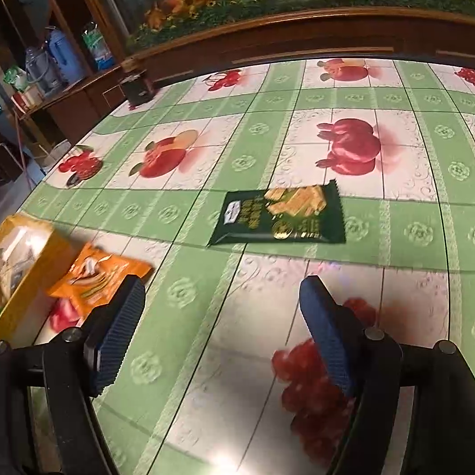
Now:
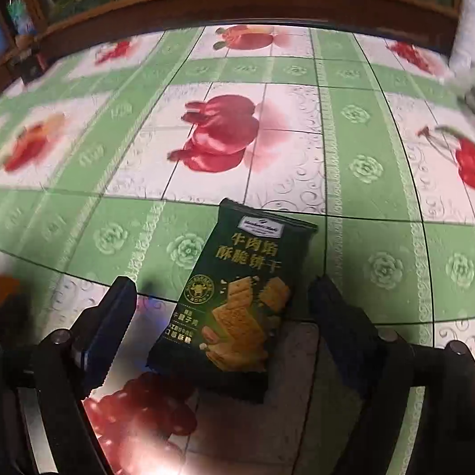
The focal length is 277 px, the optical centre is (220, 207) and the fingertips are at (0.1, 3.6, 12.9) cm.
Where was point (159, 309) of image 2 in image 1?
[339, 270]
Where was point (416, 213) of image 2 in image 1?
out of view
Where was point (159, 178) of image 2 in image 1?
[314, 179]
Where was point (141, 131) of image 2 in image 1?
[285, 145]
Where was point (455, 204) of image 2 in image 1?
out of view
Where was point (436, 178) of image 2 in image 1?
out of view
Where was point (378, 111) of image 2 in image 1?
[460, 128]
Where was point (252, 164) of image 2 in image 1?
[383, 169]
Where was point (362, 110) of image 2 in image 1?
[448, 128]
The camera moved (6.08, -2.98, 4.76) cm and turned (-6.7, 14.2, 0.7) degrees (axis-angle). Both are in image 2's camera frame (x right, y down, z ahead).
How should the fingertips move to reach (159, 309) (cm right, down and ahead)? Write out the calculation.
Same point in image 1: (339, 270)
Lens distortion: too large to triangulate
Estimated depth ≈ 12.3 cm
Right of the camera ≈ -2.9 cm
Down from the camera ≈ 4.9 cm
From the fingertips = (right, down, depth) - fingertips = (-2.9, 4.9, 12.3) - (0.1, 3.6, 12.9) = (-3.0, 1.3, -0.6) cm
Between the fingers? maybe
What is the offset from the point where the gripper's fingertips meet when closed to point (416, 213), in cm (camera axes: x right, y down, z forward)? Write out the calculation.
Same point in image 1: out of view, so can't triangulate
Estimated depth ≈ 13.2 cm
Right of the camera ≈ 11.5 cm
Down from the camera ≈ 0.4 cm
From the fingertips = (right, down, depth) - fingertips = (11.5, 0.4, 13.2) - (0.1, 3.6, 12.9) = (11.4, -3.2, 0.3) cm
Between the fingers? no
